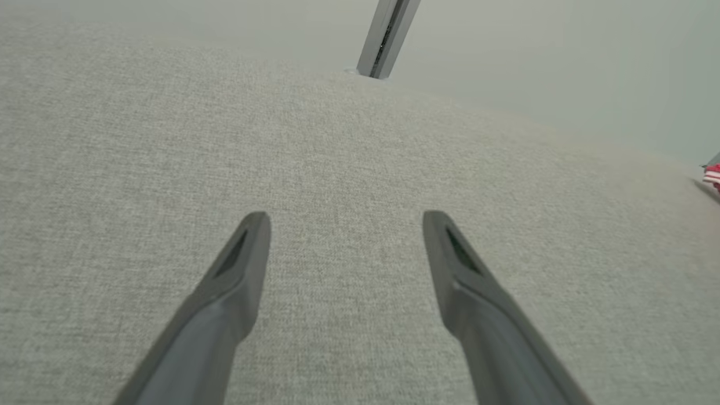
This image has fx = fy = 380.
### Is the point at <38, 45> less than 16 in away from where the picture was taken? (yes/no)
yes

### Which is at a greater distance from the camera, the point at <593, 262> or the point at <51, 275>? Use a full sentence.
Of the point at <593, 262> and the point at <51, 275>, the camera is farther from the point at <593, 262>.

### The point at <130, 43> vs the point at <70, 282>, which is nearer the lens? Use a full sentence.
Looking at the point at <130, 43> and the point at <70, 282>, what sits nearer the lens is the point at <70, 282>.

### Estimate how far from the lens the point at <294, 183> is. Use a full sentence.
From the viewpoint of this photo, the point at <294, 183> is 8 in away.

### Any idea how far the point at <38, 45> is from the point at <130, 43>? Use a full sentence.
The segment joining the point at <38, 45> and the point at <130, 43> has a length of 2 in.

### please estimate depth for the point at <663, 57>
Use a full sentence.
Measured from the camera, the point at <663, 57> is 31 in away.

